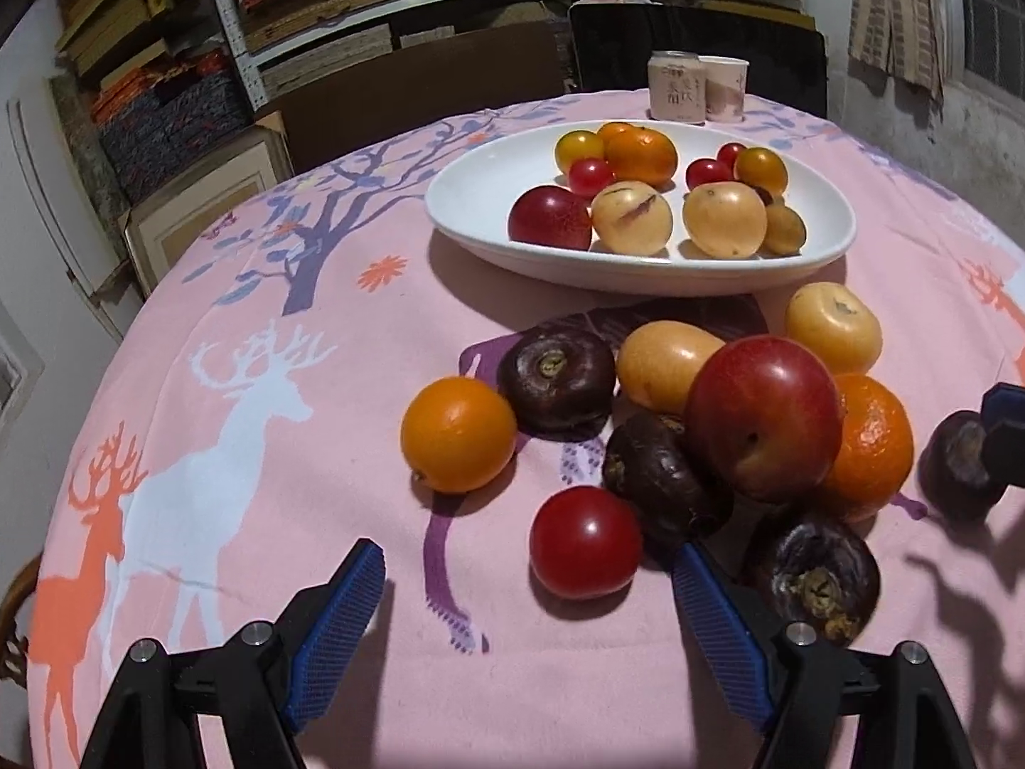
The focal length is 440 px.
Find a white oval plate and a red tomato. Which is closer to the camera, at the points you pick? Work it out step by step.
White oval plate: pixel (463, 196), depth: about 24.2 cm
Red tomato: pixel (583, 539), depth: about 10.3 cm
Comparison: 10.3 < 24.2
Closer: red tomato
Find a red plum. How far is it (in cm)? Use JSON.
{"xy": [766, 415], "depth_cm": 8.2}
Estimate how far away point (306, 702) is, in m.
0.06
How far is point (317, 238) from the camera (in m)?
0.30
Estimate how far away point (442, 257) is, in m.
0.23
